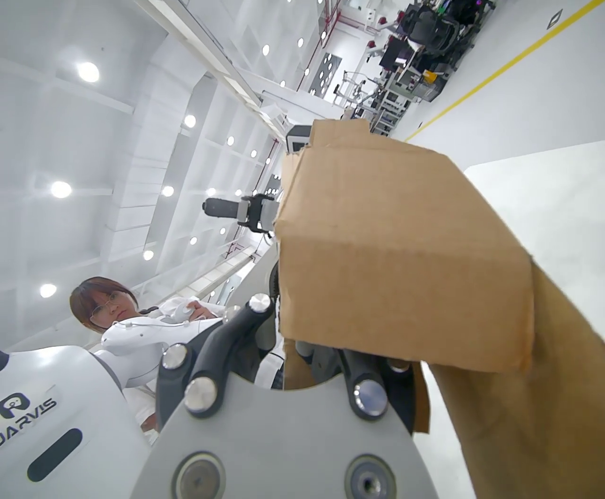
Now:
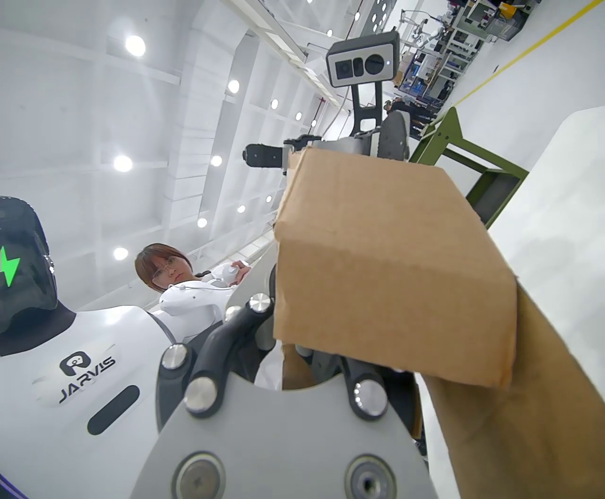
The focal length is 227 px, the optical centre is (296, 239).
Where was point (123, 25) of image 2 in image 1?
[77, 52]
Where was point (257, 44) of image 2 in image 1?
[215, 86]
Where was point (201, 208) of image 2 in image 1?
[147, 239]
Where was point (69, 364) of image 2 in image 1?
[6, 406]
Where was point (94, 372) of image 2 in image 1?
[34, 414]
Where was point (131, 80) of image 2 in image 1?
[79, 106]
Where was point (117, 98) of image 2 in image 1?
[62, 122]
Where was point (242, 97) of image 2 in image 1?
[198, 132]
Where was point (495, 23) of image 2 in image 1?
[420, 87]
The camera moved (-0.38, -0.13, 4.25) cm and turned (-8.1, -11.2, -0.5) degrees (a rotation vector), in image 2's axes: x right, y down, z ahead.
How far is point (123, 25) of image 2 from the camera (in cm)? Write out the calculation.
Same point in image 1: (77, 52)
Lens distortion: too large to triangulate
Estimated depth ~ 245.9 cm
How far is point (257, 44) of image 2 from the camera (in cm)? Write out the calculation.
Same point in image 1: (215, 86)
Lens distortion: too large to triangulate
Estimated depth ~ 374.6 cm
